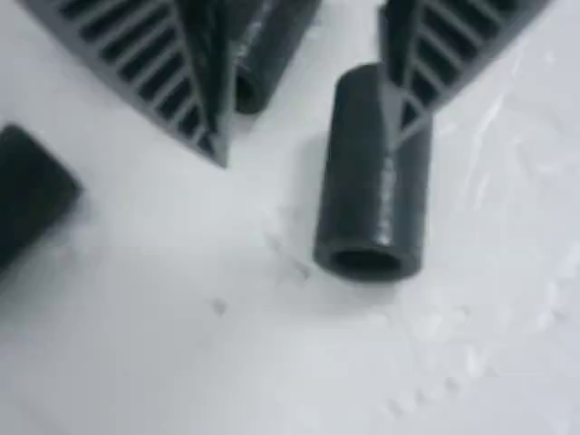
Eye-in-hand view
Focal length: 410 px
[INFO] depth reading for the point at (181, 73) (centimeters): 7.2
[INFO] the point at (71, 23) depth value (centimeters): 6.3
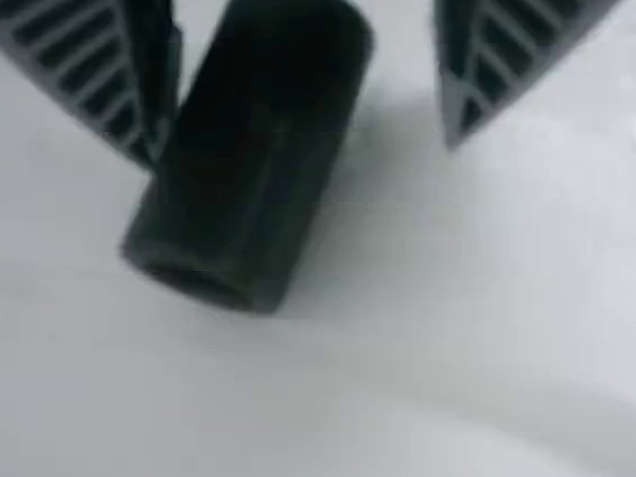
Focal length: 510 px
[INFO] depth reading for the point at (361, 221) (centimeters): 12.4
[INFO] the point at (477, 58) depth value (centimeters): 7.7
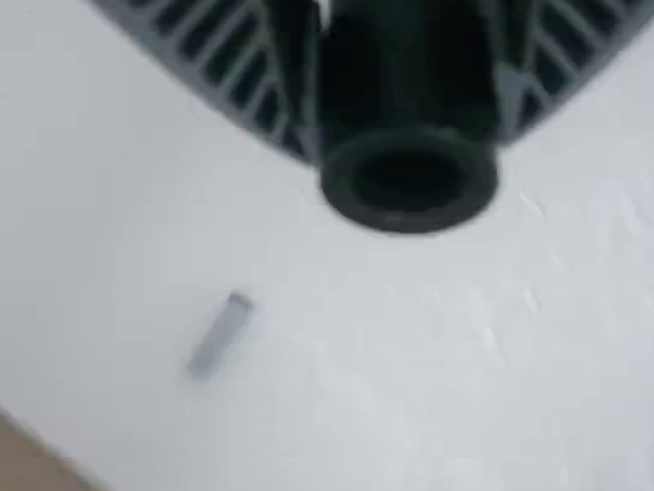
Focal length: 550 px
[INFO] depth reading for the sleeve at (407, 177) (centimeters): 9.1
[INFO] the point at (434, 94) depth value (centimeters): 7.8
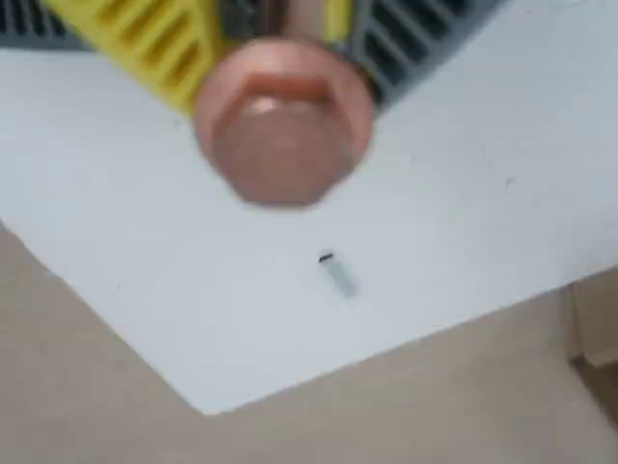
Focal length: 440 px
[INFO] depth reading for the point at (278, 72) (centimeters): 6.9
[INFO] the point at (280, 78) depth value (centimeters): 6.9
